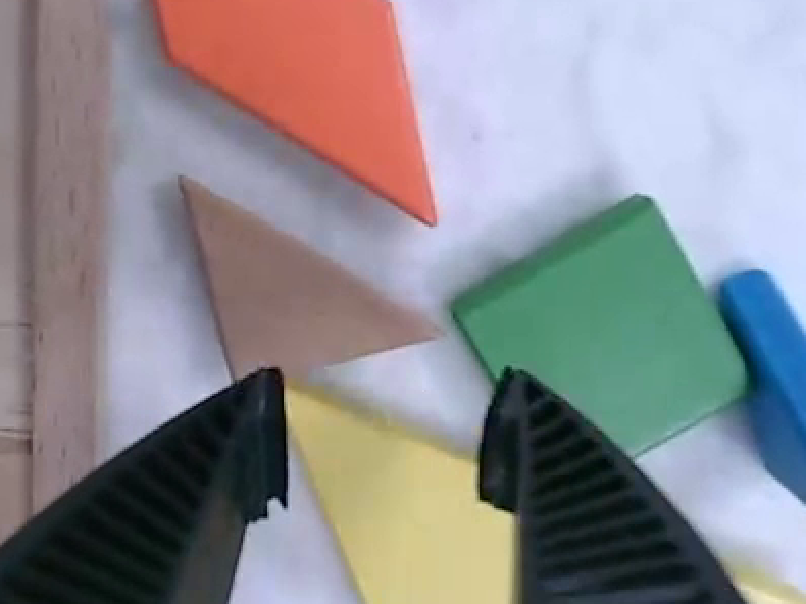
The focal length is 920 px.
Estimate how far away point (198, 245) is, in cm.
14.5
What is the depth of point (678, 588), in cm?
8.6
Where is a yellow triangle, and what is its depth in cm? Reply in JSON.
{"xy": [421, 572], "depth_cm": 15.1}
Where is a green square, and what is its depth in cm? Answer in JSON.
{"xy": [605, 321], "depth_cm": 14.3}
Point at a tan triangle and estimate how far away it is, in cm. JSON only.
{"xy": [290, 309], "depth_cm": 14.4}
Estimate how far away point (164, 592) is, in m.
0.089
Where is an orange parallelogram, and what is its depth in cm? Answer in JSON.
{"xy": [278, 19], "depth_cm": 13.7}
